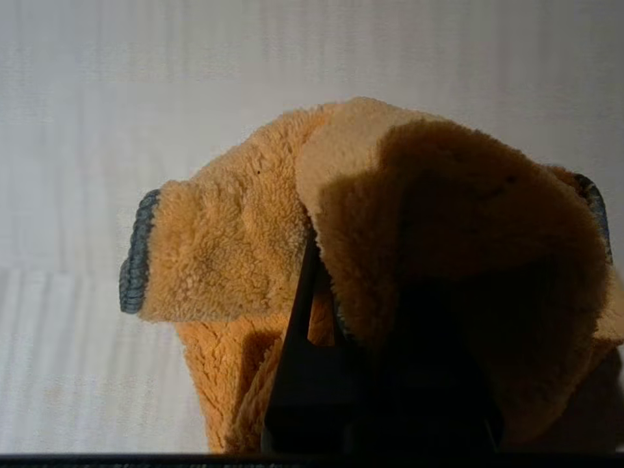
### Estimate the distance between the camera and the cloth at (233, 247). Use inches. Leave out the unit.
4.6

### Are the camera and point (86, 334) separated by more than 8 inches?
No

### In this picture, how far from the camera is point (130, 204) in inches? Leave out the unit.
6.2

